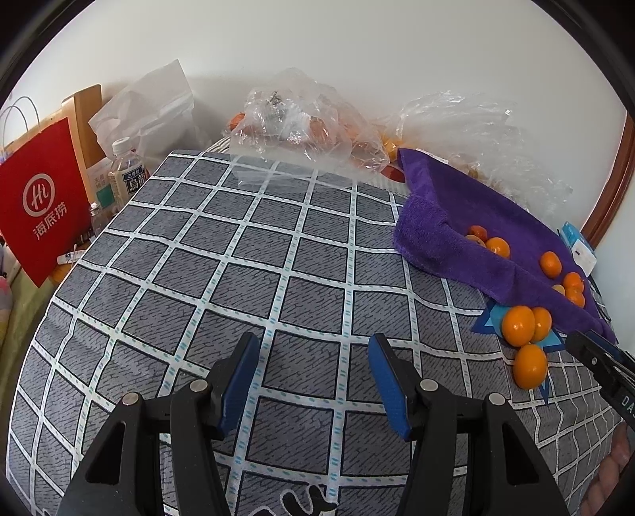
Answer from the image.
1. distance from camera to the point at [262, 155]? Use a full sentence.
The estimated depth of the point at [262, 155] from the camera is 238 millimeters.
2. How far does the point at [287, 249] lie from the point of view of this shot? Use a full sentence.
From the viewpoint of this photo, the point at [287, 249] is 174 millimeters away.
3. Need depth of the point at [447, 157] from the camera. Use a full sentence.
The camera sees the point at [447, 157] at a depth of 334 millimeters.
4. The point at [222, 128]: less than 710 millimeters from camera?
Yes.
